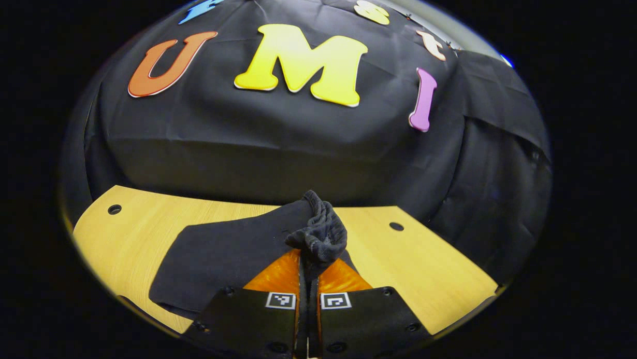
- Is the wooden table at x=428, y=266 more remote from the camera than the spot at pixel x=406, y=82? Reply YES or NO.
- NO.
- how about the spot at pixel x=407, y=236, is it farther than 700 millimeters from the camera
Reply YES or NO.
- NO.
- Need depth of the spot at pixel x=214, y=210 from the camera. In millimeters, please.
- 360 millimeters.
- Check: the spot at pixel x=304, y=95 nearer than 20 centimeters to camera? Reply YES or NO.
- NO.
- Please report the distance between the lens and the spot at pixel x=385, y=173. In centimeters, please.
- 56.0 centimeters.
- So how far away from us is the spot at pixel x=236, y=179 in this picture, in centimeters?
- 40.2 centimeters.
